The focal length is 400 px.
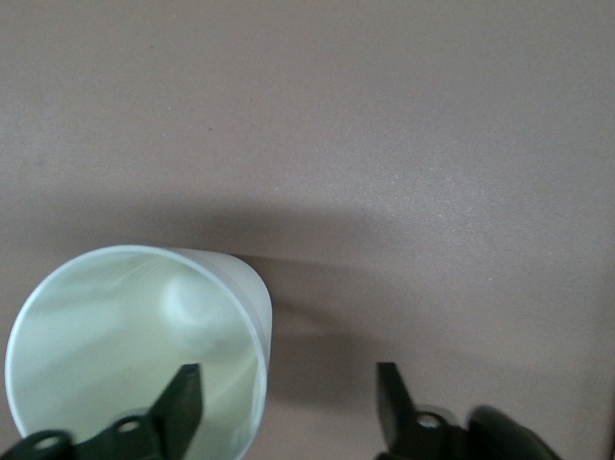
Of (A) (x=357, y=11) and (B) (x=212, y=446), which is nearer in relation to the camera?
(B) (x=212, y=446)

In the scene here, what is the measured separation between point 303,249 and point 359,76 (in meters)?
0.085

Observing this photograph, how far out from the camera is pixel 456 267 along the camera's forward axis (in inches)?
7.26

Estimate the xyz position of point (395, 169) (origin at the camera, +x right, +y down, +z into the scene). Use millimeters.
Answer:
(41, -28, 185)

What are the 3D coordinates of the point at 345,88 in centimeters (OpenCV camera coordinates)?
(1.8, -6.6, 18.5)

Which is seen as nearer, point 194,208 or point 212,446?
point 212,446

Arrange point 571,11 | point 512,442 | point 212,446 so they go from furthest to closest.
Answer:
1. point 571,11
2. point 212,446
3. point 512,442

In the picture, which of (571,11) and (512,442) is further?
(571,11)

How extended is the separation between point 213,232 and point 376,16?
127mm

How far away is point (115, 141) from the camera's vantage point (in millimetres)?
191

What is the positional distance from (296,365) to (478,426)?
0.098 metres

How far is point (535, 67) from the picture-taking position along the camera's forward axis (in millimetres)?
180

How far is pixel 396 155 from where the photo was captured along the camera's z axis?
0.184m

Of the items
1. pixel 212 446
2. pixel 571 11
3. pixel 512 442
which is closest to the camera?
pixel 512 442

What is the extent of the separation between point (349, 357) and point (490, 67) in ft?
0.494

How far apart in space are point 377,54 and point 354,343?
13.6 cm

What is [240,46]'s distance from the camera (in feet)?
0.612

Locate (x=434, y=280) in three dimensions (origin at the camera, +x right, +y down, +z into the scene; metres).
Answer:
(0.060, 0.024, 0.185)

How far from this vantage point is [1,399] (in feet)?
0.652

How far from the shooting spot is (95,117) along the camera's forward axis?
0.191m

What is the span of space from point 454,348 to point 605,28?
0.531 ft

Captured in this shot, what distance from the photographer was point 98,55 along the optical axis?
0.624 feet

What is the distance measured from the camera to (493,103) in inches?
7.13
